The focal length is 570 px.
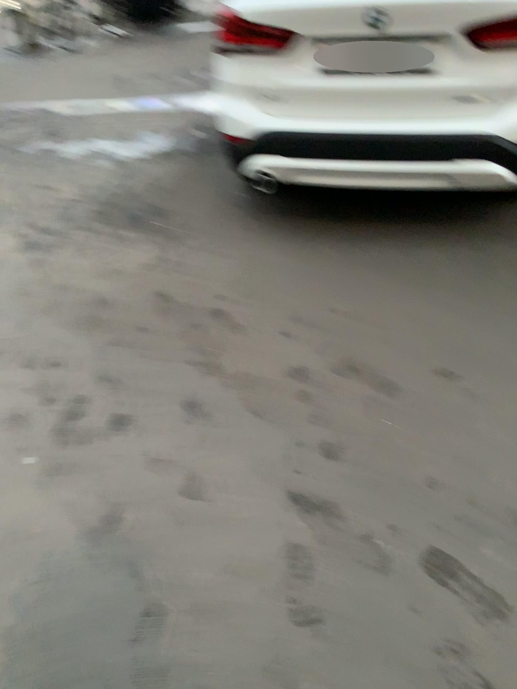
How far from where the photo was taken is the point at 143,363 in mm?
2131

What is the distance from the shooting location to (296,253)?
2805 millimetres

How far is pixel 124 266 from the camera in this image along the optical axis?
9.06 feet

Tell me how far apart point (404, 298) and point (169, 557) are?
57.5 inches

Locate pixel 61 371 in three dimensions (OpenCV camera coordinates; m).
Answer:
(-0.73, 0.13, 2.11)

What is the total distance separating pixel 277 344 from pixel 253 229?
107 centimetres

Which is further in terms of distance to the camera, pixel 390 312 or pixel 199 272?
pixel 199 272

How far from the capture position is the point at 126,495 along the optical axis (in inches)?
64.4

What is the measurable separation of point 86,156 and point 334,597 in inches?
148

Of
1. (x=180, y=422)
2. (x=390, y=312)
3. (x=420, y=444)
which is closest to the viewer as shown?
(x=420, y=444)

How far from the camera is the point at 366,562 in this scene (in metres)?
1.42

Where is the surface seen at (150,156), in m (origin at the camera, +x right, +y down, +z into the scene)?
(-0.78, -1.32, 4.15)

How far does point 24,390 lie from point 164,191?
1.93 meters

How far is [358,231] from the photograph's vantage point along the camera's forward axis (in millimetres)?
2982

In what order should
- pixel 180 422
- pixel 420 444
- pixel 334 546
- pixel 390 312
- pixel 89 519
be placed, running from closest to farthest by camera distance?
pixel 334 546 < pixel 89 519 < pixel 420 444 < pixel 180 422 < pixel 390 312

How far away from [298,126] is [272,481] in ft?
5.72

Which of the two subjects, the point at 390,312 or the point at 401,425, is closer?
the point at 401,425

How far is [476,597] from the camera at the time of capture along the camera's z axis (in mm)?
1334

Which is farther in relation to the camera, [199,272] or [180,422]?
[199,272]

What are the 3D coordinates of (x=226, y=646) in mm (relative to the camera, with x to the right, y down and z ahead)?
(-70, 696, 1279)

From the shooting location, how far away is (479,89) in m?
2.46

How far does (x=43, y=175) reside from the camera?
3924 millimetres

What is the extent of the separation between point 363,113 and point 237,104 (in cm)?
62
